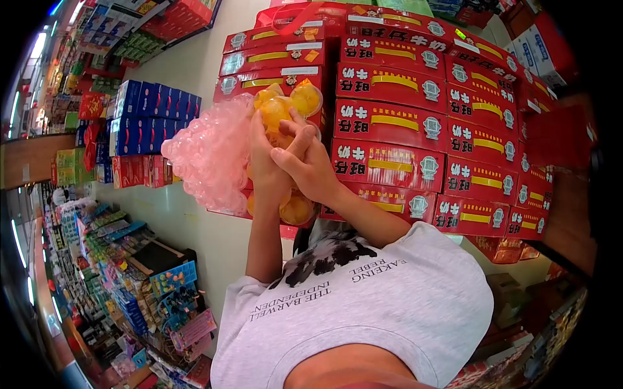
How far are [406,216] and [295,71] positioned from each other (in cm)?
40.2

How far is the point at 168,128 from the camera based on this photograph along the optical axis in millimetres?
1344

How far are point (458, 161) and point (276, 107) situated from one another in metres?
0.418

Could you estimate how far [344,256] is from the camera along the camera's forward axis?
334mm

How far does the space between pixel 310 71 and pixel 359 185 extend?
0.269 meters

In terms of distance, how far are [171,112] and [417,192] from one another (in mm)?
1779

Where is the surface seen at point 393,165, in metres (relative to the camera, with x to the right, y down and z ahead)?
(0.204, -0.059, 0.400)

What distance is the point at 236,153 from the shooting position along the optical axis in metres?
0.382

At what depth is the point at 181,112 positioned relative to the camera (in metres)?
1.446

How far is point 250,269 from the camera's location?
36.5 cm

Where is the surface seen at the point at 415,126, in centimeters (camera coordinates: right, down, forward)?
(25.7, -14.7, 37.3)

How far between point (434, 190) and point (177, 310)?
7.133ft

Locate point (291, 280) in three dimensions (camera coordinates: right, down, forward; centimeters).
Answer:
(-1.4, 15.4, 32.7)

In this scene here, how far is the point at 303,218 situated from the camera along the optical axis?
0.400 metres

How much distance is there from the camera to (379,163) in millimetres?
406

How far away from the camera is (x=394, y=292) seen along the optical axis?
0.194 meters

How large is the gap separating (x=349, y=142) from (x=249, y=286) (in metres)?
0.359

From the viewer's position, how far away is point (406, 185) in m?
0.399

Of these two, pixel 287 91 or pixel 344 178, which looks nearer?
pixel 287 91
